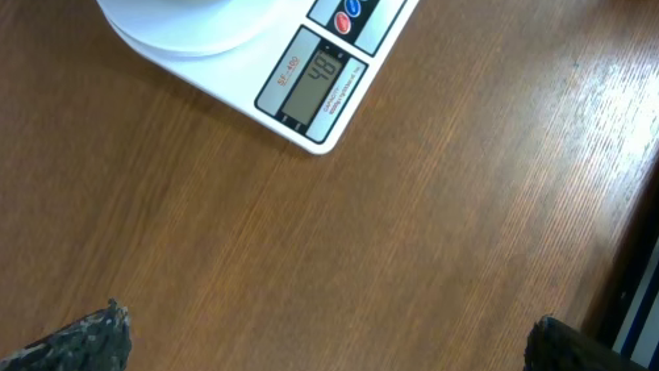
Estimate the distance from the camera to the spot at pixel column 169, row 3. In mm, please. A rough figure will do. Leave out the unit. 273
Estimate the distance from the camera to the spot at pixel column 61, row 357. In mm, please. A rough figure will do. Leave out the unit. 72
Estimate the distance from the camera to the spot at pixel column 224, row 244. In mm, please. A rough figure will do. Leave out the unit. 307
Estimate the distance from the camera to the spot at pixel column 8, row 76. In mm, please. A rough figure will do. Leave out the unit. 323
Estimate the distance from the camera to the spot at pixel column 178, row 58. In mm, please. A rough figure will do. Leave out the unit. 295
